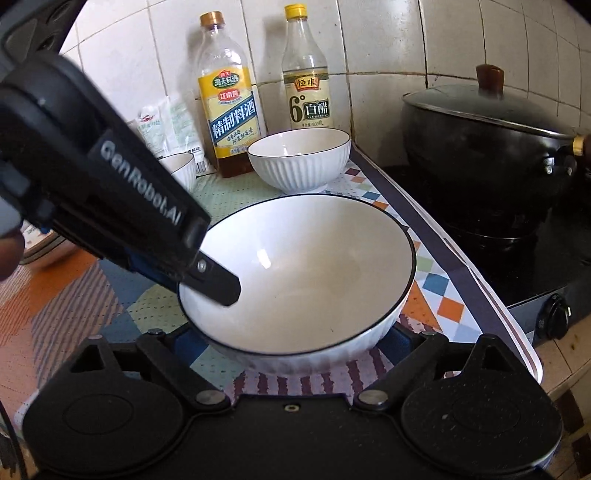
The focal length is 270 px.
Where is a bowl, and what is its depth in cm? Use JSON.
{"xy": [300, 160], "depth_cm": 24.6}
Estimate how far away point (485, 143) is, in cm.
18.6
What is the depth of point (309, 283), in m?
0.154
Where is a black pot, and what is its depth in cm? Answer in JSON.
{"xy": [495, 160], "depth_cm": 18.9}
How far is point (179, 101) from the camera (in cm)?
35.9
